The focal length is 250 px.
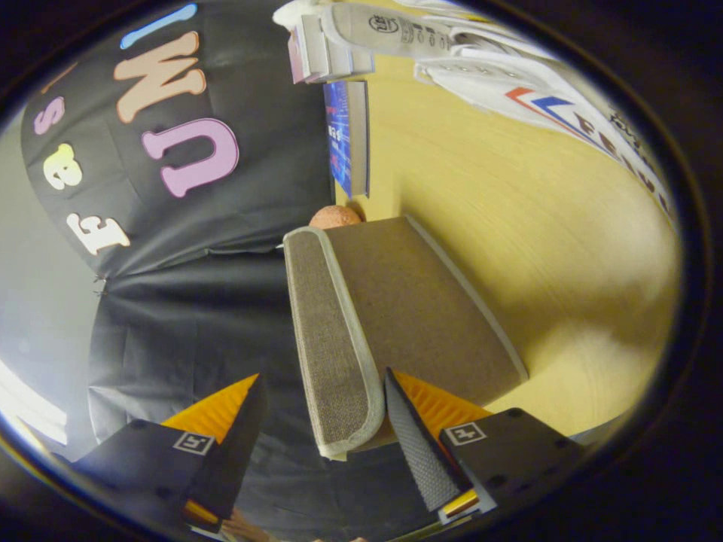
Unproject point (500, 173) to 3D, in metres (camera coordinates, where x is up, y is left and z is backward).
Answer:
(0.094, -0.121, -0.171)

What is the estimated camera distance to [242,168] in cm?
72.1

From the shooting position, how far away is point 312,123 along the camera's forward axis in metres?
0.676

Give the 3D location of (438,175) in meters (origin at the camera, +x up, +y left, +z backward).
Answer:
(0.124, -0.091, -0.252)

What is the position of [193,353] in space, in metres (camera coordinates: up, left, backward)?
(-0.316, 0.552, -0.641)

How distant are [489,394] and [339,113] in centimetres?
50.8

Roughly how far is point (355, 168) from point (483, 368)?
40.5 cm

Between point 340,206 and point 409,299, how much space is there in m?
0.397

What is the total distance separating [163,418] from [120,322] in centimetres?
52.7

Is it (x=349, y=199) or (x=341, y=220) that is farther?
(x=349, y=199)

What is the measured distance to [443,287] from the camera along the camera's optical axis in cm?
22.8

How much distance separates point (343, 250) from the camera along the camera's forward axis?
25.4cm

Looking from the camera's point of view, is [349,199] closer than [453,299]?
No

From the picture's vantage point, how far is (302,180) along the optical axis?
32.25 inches

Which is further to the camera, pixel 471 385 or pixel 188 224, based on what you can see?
pixel 188 224

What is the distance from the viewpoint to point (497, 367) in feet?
0.542

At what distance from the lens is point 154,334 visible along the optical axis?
0.654m

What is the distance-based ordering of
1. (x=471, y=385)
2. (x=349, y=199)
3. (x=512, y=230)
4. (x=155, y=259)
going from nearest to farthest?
(x=471, y=385) → (x=512, y=230) → (x=349, y=199) → (x=155, y=259)

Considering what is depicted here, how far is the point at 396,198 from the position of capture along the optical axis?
1.195 feet

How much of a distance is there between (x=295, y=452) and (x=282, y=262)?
764 mm

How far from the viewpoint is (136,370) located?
1.789 feet

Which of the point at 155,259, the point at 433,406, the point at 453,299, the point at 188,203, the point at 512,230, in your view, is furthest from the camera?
the point at 155,259

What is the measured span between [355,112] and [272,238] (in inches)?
28.75
